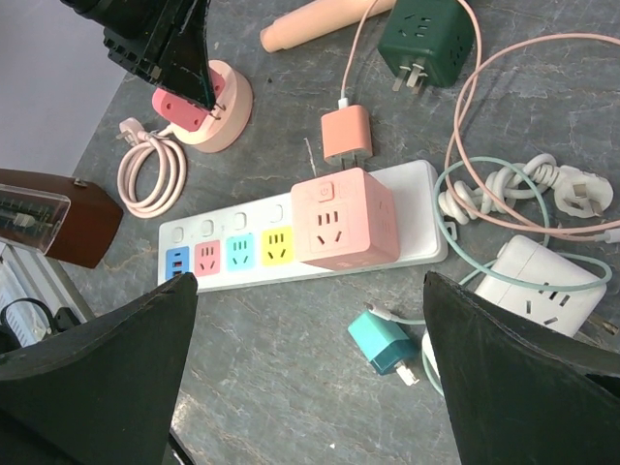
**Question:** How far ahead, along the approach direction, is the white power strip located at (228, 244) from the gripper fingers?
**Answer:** 17.0 cm.

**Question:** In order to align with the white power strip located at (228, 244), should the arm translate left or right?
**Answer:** Left.

